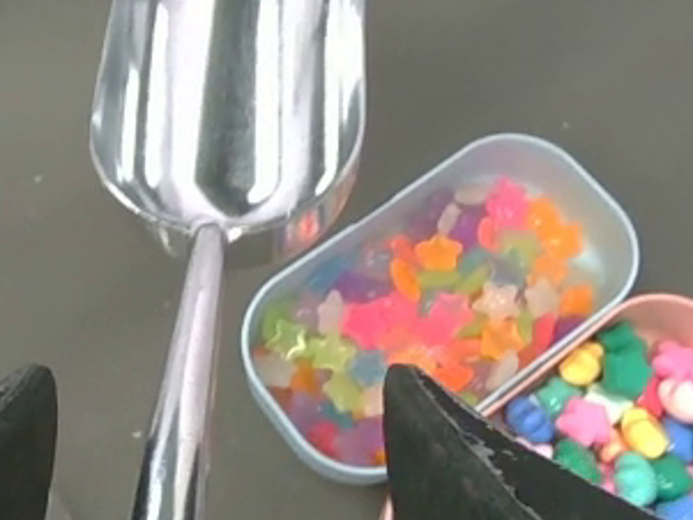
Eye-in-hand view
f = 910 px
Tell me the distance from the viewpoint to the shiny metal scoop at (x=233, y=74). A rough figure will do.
about 8 in
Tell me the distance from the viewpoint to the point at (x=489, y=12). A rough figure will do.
about 21 in
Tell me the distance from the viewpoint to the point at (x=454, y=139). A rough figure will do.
about 20 in
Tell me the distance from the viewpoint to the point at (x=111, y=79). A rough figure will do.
about 8 in
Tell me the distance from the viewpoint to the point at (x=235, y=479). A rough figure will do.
about 16 in
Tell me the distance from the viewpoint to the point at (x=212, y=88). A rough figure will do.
about 8 in
